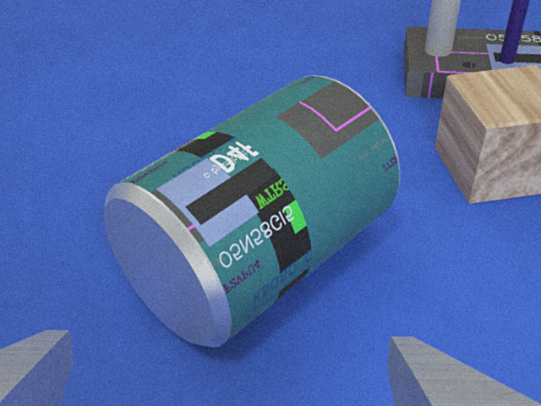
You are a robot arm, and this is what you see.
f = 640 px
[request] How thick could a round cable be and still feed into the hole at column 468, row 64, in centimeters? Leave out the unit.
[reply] 0.8
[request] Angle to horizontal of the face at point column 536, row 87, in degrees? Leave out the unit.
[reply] 0
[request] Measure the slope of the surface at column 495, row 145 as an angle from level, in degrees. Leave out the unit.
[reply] 90
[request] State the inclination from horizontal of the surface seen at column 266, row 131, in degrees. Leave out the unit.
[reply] 4
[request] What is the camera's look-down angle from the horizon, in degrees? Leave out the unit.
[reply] 41
